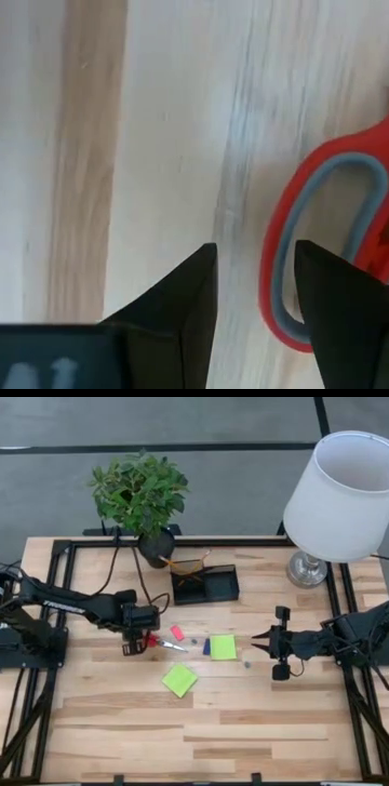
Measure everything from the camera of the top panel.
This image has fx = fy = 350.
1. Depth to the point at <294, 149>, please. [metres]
0.111 metres
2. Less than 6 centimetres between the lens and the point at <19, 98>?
no
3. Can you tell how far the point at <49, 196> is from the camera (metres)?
0.151 metres
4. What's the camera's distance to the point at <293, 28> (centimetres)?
10.4 centimetres
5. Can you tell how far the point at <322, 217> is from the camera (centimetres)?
10.7 centimetres
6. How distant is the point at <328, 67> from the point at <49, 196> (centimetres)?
11.8 centimetres
